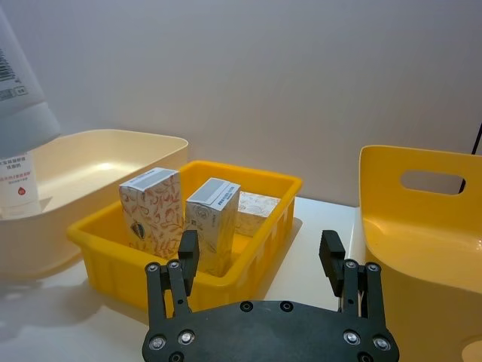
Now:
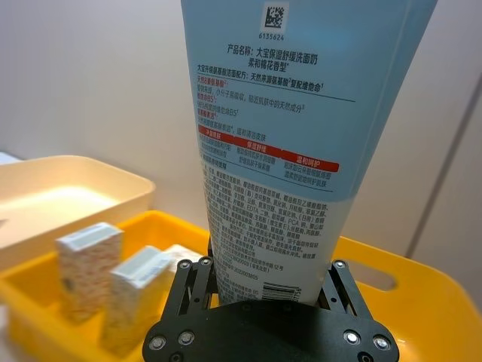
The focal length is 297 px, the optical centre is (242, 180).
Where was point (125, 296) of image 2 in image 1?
[204, 223]
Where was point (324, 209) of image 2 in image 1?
out of view
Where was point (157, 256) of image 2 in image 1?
[225, 184]
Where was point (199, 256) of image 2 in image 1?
[254, 194]
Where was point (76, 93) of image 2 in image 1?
[88, 64]
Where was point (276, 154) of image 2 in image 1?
out of view
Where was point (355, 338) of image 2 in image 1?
on the gripper
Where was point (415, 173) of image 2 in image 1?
[473, 63]
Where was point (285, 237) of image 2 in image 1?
out of view
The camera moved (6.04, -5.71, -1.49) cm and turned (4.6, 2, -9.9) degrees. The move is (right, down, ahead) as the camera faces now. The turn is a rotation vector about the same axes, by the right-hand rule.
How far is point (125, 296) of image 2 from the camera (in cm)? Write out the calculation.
Match in image 1: (204, 223)
Lens distortion: small
Without the rotation = (204, 223) rotated by (-4.6, -2, 9.9) degrees = (184, 240)
Parallax in x = 184 - 125 = 59 px
Pixels from centre = 184 - 242 = -58 px
Depth = (focal length × move right - pixels from centre × move ahead) / parallax = (297 × 6.04 - (-58) × (-1.49)) / 59 = (1793.88 - 86.42) / 59 = 1707.46 / 59 = 28.9 cm
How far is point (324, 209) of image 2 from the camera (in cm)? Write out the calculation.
Match in image 1: out of view, so can't triangulate
Estimated depth ≈ 9.8 cm
